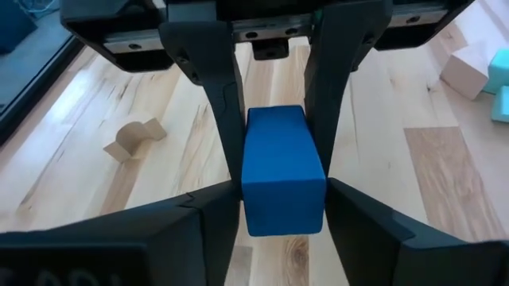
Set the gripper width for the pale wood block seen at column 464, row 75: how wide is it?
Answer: 3.8 centimetres
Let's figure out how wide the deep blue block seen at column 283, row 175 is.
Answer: 2.9 centimetres
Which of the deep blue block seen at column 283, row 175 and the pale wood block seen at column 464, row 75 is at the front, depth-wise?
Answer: the deep blue block
